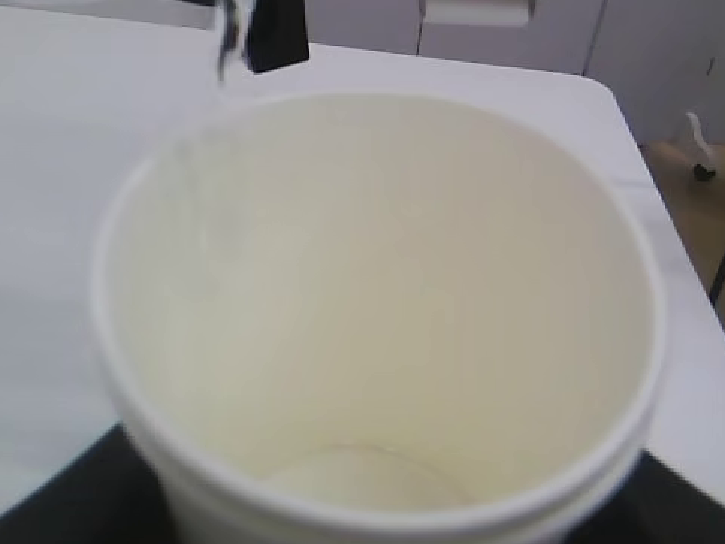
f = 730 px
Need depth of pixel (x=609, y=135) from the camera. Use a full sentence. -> The range from the camera to pixel (x=609, y=135) is 47.6 cm.
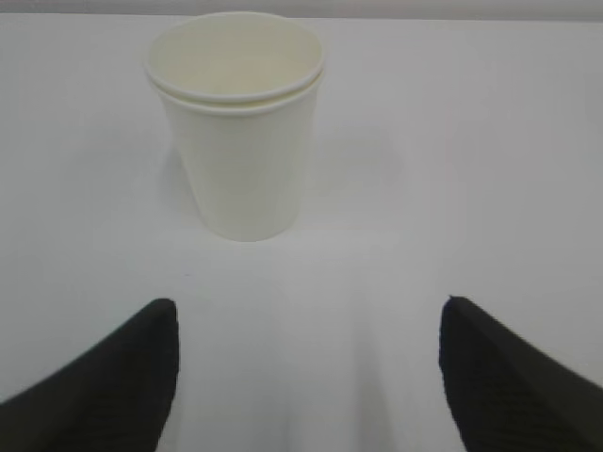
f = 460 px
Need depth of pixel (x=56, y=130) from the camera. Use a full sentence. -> The range from the camera to pixel (x=56, y=130) is 28.4 cm.
